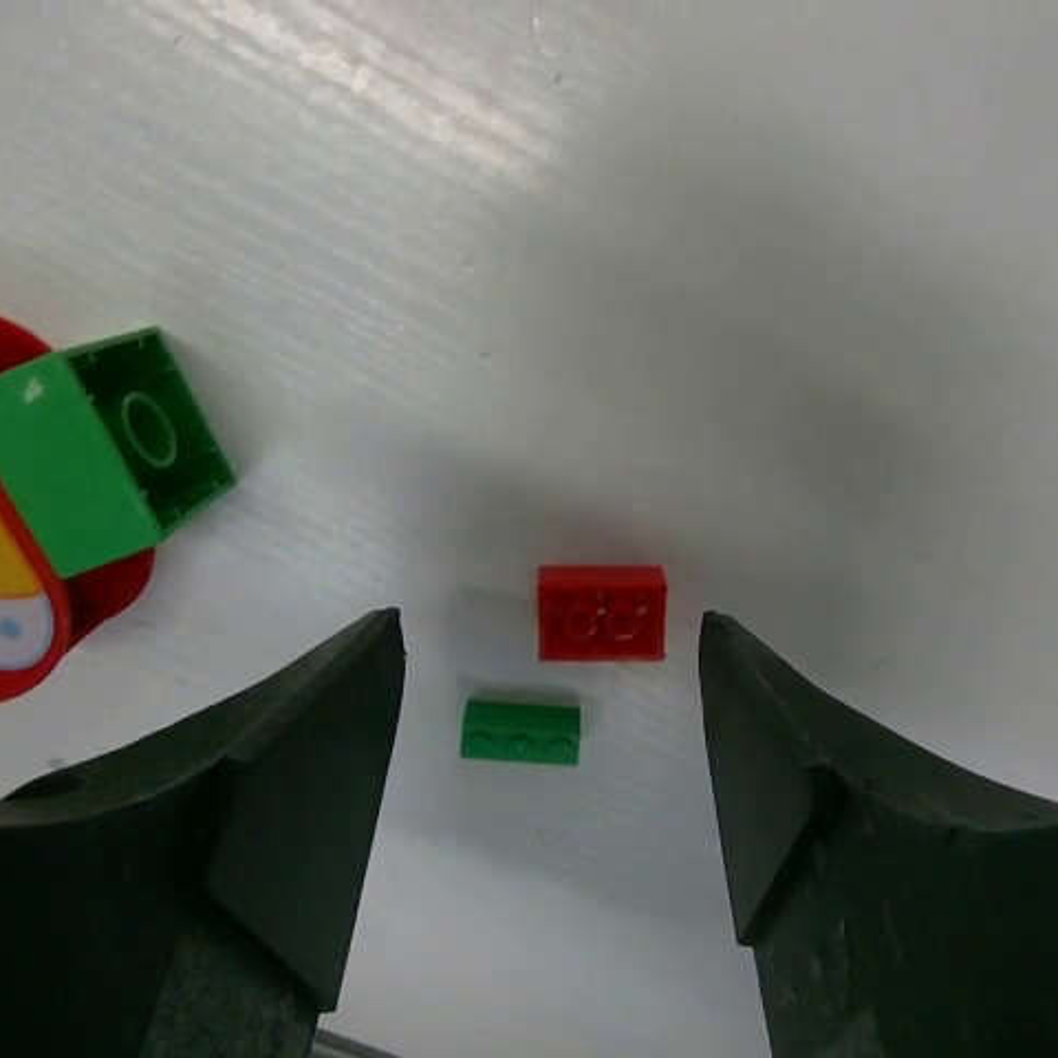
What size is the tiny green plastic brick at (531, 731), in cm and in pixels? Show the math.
Actual size ≈ 2.3 cm
Endpoints: (461, 727), (578, 735)
Size in the image = sqrt((578 - 461)^2 + (735 - 727)^2) = 117 px
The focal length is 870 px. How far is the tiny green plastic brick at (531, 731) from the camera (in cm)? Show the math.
Distance = focal length * actual size / size in the image = 870 * 2.3 / 117 = 17.1 cm
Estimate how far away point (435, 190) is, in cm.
14.5
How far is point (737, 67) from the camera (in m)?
0.139
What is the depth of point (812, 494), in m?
0.163
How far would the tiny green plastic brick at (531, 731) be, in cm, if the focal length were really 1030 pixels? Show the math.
Distance = focal length * actual size / size in the image = 1030 * 2.3 / 117 = 20.2 cm
